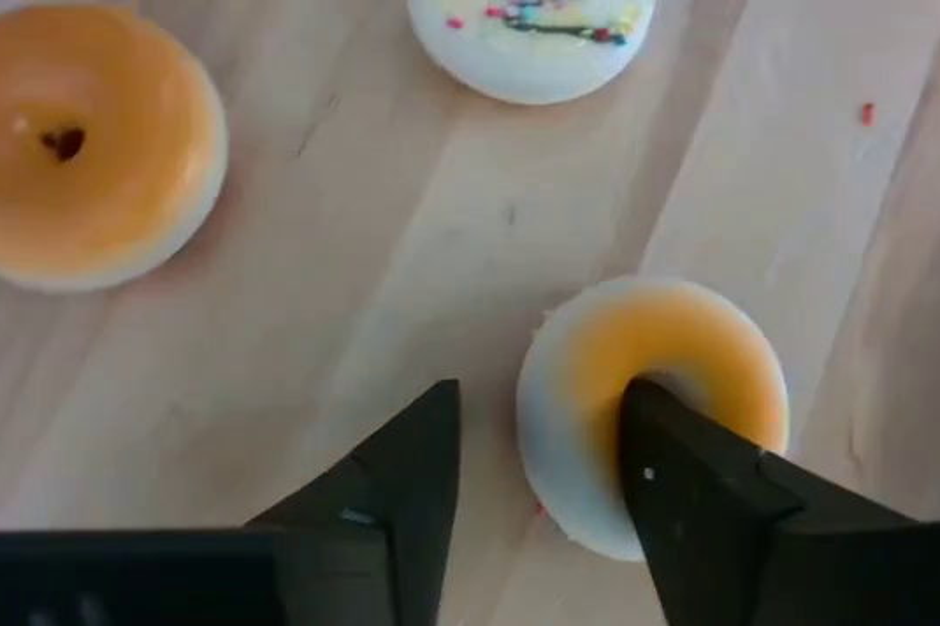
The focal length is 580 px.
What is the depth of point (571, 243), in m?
0.11
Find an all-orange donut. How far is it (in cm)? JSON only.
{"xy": [78, 143], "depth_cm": 8.9}
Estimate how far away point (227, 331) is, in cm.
10.3
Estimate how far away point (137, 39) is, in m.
0.09
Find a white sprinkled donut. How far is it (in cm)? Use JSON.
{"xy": [533, 36], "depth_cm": 10.1}
